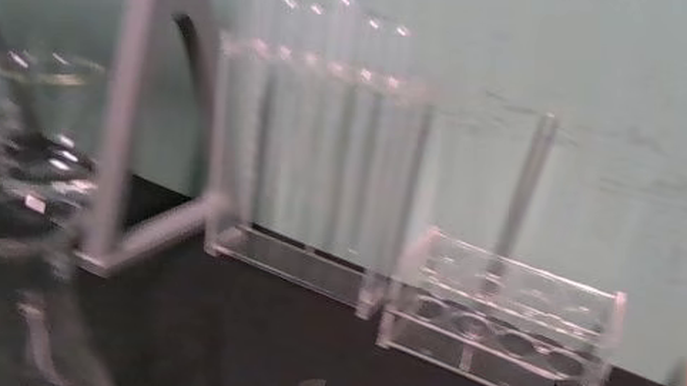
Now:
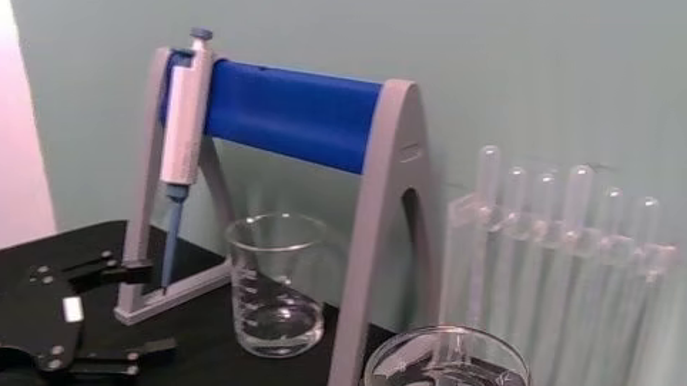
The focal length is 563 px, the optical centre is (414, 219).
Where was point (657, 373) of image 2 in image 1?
[419, 216]
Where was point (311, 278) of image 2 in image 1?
[87, 120]
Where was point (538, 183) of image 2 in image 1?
[308, 13]
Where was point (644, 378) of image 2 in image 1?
[409, 221]
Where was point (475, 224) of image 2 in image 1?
[249, 57]
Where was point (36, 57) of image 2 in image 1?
out of view
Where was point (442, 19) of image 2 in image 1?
out of view
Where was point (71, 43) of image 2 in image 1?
out of view
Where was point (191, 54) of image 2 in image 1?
out of view
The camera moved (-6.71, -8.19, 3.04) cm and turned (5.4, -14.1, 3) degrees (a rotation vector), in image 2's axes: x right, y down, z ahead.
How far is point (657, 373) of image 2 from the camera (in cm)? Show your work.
In image 1: (419, 216)
Lens distortion: small
Without the rotation = (419, 216) rotated by (-5.4, 14.1, -3) degrees = (562, 266)
Parallax in y = 266 - 373 = -107 px
Pixels from centre = 266 - 219 = 47 px
Depth = (focal length * move down - pixels from centre * move ahead) / parallax = (563 * (-8.19) - 47 * 3.04) / (-107) = (-4610.97 - 142.88) / (-107) = -4753.85 / (-107) = 44.4 cm
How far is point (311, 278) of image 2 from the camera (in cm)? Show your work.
In image 1: (87, 120)
Lens distortion: small
Without the rotation = (87, 120) rotated by (-5.4, 14.1, -3) degrees = (252, 193)
Parallax in y = 193 - 278 = -85 px
Pixels from centre = 193 - 219 = -26 px
Depth = (focal length * move down - pixels from centre * move ahead) / parallax = (563 * (-8.19) - (-26) * 3.04) / (-85) = (-4610.97 - (-79.04)) / (-85) = -4531.93 / (-85) = 53.3 cm
